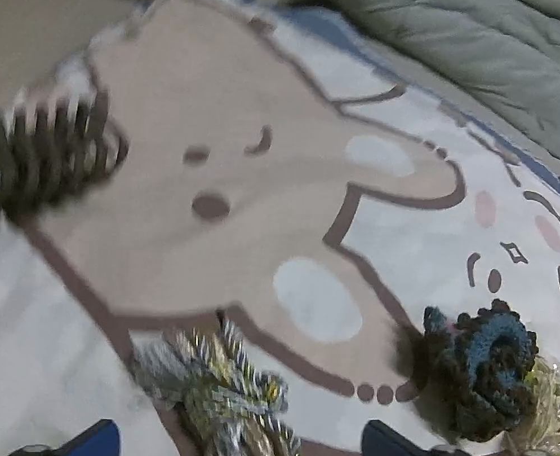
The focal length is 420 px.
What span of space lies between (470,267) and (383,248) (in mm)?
85

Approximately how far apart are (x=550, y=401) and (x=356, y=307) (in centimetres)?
15.8

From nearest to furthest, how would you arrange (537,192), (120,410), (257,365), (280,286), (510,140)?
1. (120,410)
2. (257,365)
3. (280,286)
4. (537,192)
5. (510,140)

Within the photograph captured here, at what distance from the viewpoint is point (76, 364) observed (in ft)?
0.618

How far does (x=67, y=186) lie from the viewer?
22.6cm

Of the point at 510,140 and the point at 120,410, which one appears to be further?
the point at 510,140

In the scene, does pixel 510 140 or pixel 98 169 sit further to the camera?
pixel 510 140

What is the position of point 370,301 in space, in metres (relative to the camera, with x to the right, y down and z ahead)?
(0.061, 0.047, 0.274)

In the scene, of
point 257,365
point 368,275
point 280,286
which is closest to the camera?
point 257,365

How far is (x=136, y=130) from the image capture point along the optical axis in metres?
0.297

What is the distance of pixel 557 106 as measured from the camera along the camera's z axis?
570 mm

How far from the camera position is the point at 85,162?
23.3 cm

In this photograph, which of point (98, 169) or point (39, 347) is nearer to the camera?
point (39, 347)

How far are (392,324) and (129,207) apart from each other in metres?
0.188

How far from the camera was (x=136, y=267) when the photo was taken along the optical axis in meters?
0.234

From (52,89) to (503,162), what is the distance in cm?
44.9

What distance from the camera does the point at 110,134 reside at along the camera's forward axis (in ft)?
0.811

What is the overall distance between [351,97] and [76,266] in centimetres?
30.9

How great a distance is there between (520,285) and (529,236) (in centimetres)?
7.8

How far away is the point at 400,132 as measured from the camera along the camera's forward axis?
1.315 feet

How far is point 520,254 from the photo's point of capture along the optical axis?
1.188 ft

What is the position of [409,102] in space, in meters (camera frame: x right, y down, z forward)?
(0.139, -0.141, 0.431)

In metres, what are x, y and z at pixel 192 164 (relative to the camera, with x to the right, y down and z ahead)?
(-0.061, -0.047, 0.296)
